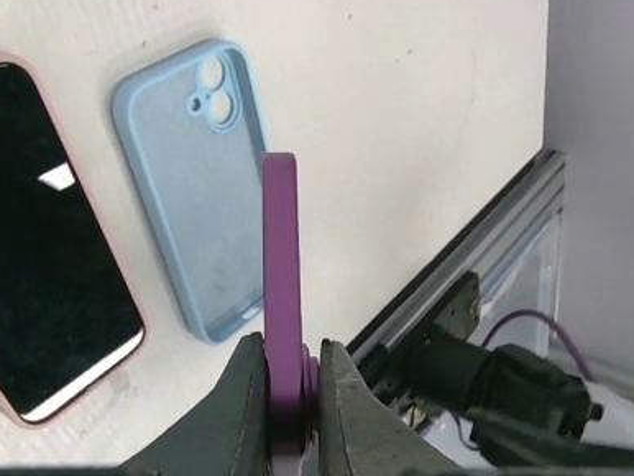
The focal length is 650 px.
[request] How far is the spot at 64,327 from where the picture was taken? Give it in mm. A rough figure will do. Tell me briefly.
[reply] Around 275 millimetres.
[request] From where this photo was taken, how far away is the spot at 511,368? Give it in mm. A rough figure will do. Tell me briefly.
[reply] Roughly 491 millimetres from the viewpoint.
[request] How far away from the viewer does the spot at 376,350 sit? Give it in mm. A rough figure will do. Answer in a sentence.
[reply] I'd estimate 505 millimetres.
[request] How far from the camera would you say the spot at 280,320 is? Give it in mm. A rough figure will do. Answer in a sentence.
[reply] It's about 135 millimetres away.
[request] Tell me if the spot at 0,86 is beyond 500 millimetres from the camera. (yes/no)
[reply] No
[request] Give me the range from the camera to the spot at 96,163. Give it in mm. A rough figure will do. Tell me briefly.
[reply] 279 millimetres from the camera.
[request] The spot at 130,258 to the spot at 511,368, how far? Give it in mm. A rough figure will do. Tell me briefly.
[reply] 315 millimetres
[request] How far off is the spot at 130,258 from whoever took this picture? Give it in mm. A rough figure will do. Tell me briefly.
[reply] Maybe 306 millimetres.
